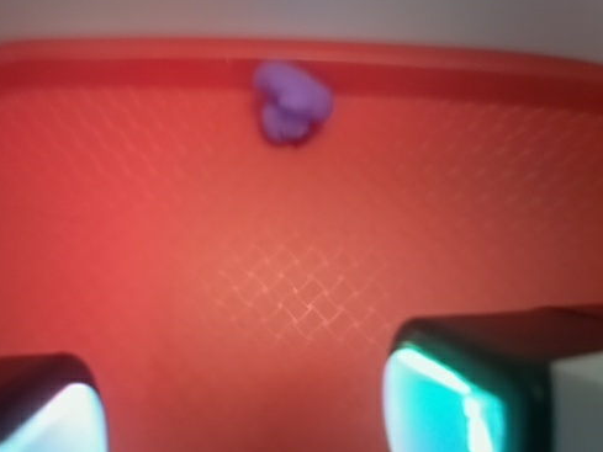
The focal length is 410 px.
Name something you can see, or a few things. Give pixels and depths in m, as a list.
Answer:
- duck [294,102]: 0.161 m

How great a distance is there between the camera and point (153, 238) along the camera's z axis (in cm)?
16.1

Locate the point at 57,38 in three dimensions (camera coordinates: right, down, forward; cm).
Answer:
(-10.9, -8.6, 16.9)

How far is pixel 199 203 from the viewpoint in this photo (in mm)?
167

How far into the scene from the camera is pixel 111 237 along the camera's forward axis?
159 millimetres

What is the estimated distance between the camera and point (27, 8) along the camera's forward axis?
156 mm

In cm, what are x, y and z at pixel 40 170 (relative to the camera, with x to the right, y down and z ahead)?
(-11.3, -2.5, 16.3)

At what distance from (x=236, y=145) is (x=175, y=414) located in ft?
0.366

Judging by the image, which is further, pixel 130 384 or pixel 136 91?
pixel 136 91

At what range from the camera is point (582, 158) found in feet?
0.633

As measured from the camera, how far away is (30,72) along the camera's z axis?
0.168 meters

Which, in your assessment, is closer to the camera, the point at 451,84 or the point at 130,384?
the point at 130,384

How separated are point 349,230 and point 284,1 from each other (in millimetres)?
97

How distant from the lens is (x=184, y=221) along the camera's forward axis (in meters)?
0.164

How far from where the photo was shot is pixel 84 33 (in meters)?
0.170

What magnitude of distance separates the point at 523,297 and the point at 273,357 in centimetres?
10.4

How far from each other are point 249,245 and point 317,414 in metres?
0.069
